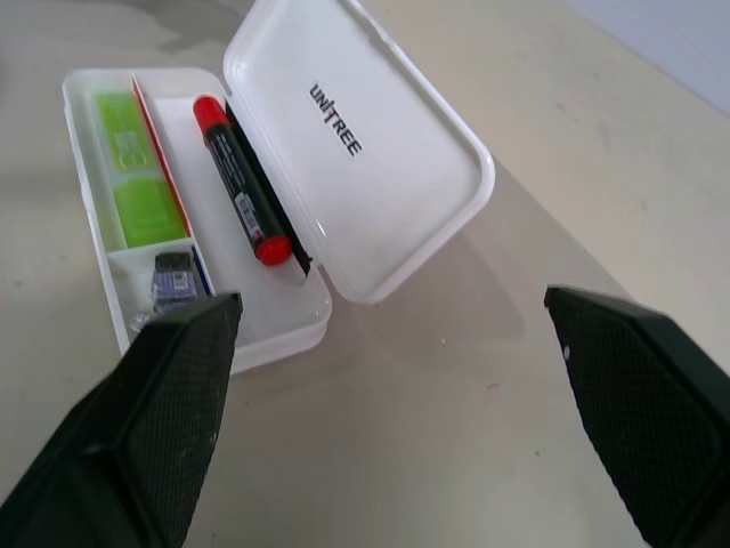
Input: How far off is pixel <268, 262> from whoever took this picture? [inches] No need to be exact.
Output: 9in
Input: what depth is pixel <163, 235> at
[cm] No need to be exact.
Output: 21cm
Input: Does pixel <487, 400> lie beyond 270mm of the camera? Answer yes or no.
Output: no
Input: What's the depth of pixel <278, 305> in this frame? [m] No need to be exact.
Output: 0.22m
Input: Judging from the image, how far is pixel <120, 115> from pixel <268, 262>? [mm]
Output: 126mm
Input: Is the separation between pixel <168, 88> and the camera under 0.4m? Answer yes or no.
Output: yes
